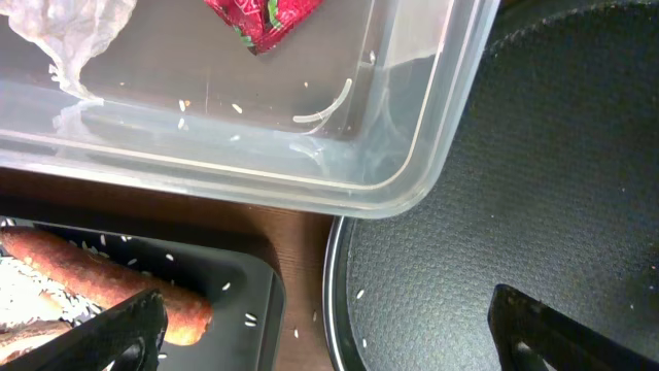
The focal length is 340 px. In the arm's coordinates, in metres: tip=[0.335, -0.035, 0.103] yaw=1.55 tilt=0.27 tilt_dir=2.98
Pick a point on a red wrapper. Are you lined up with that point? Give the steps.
Red wrapper: pixel (264, 20)
Going straight down, the gripper lands at: (321, 207)
Offset right in the image ≈ -0.029 m
Offset up in the image ≈ 0.101 m
Image right, in the arm's axes = (cos(yaw), sin(yaw)) = (cos(1.55), sin(1.55)) = (0.021, 1.000)
Image up, in the arm's axes = (-sin(yaw), cos(yaw)) = (-1.000, 0.021)
Move = offset right · image right + offset up · image up = -0.029 · (0.021, 1.000) + 0.101 · (-1.000, 0.021) = (-0.102, -0.027) m
Goal = tip + move = (0.335, -0.035) + (-0.102, -0.027) = (0.233, -0.062) m
Length of the move = √((-0.102)² + (-0.027)²) = 0.106 m
Lined up (within 0.02 m)? 0.106 ≥ 0.02, so no
